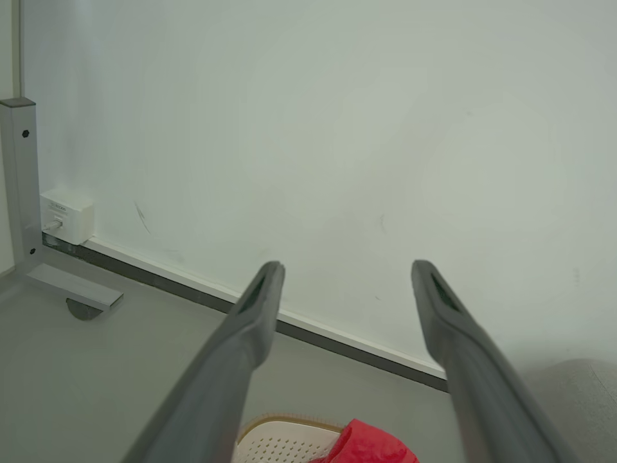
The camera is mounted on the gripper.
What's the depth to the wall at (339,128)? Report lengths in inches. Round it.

Approximately 22 inches

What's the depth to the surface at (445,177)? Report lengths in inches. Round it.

Approximately 22 inches

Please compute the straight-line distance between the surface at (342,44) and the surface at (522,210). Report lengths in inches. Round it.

Approximately 17 inches

